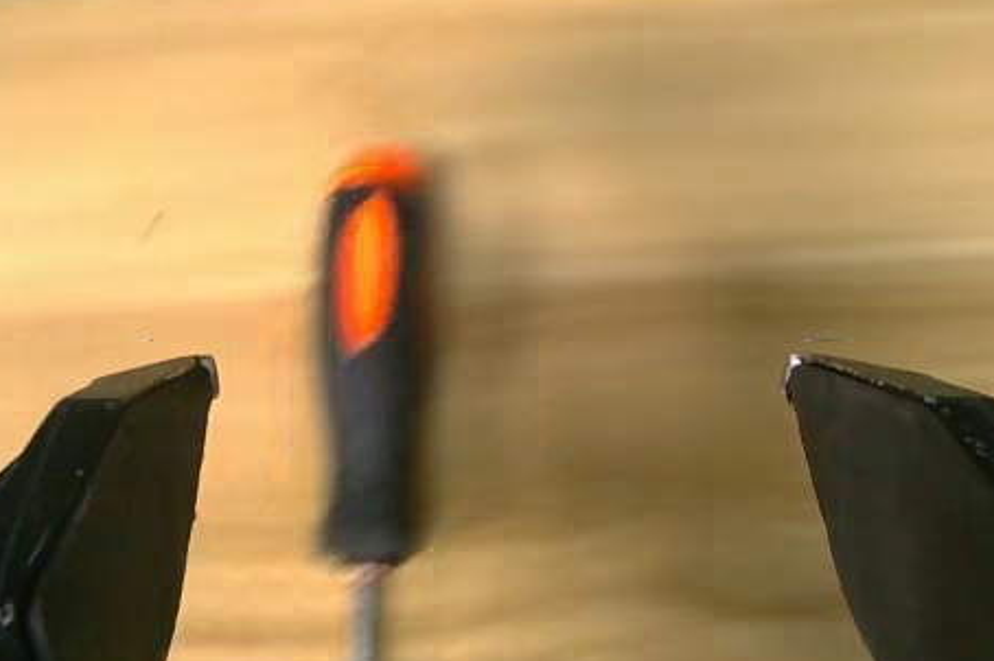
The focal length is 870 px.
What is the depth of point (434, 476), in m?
0.18
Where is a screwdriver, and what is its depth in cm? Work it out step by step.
Pixel: (373, 307)
Edge pixels: (331, 438), (417, 438)
Apparent size = 417 - 331 = 86 px
Actual size ≈ 1.8 cm
Distance from the camera = focal length · actual size / apparent size = 870 · 1.8 / 86 = 18.2 cm
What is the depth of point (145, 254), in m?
0.21
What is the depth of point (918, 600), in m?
0.08
